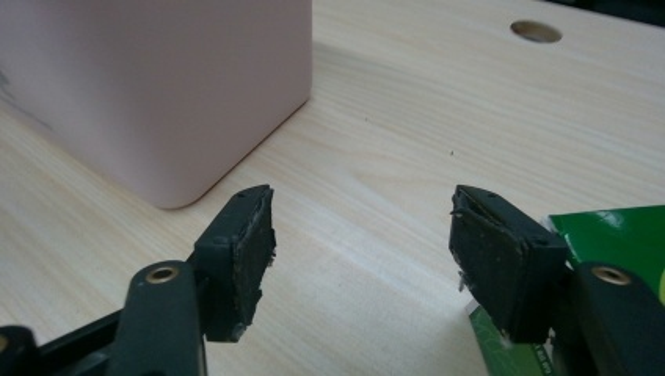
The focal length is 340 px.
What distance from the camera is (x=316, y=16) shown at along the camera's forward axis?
0.354m

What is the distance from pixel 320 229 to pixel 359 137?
8.1 centimetres

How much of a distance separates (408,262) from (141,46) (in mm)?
153

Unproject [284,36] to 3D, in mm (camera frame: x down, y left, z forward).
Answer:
(-90, 28, 204)

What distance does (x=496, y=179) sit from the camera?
8.40 inches

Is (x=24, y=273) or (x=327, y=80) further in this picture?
(x=327, y=80)

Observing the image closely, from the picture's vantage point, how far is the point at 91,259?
0.172m

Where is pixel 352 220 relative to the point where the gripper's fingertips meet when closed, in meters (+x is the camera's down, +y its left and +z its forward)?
(0.012, -0.002, 0.079)

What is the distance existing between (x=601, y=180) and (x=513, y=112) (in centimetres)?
7.7

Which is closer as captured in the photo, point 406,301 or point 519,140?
point 406,301

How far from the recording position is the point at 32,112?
7.70 inches

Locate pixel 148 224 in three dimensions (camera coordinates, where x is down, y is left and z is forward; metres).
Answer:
(0.021, 0.101, 0.186)

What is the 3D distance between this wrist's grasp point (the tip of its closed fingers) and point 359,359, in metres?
0.074

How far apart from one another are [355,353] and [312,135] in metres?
0.142

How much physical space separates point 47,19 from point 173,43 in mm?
41

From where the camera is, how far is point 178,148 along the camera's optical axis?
0.554 feet

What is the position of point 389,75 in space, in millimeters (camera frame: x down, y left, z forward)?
(-94, -49, 286)

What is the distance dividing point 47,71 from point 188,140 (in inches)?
2.40

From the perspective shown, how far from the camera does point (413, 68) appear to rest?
0.296 metres

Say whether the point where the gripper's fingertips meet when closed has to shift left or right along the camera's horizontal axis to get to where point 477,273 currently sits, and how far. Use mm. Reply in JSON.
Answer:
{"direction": "right", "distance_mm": 29}

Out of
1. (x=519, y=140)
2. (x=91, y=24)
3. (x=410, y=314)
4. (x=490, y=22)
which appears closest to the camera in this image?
(x=91, y=24)

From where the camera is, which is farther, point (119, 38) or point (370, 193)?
point (370, 193)

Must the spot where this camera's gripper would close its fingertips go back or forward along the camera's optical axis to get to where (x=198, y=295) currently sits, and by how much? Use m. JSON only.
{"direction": "back", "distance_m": 0.045}

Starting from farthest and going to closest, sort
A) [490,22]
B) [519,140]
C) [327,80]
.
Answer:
1. [490,22]
2. [327,80]
3. [519,140]

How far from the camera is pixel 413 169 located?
0.217m

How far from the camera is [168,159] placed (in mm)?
168

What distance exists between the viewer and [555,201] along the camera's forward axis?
0.203 meters
